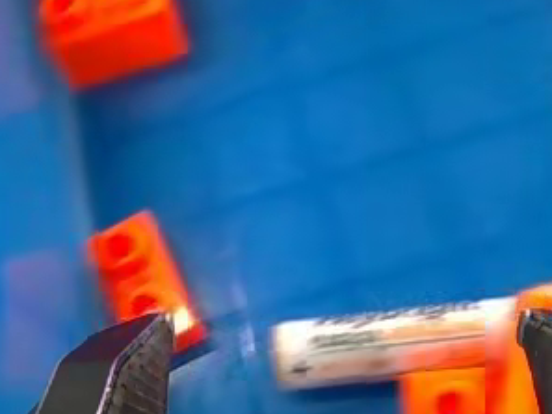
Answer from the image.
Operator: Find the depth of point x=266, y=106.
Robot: 18.5 centimetres or so.
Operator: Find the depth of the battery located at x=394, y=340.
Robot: 14.6 centimetres or so.
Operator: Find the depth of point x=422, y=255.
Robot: 16.2 centimetres or so.
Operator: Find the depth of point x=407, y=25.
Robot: 19.0 centimetres or so.
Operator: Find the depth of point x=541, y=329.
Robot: 9.6 centimetres or so.
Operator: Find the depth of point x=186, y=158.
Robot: 18.2 centimetres or so.
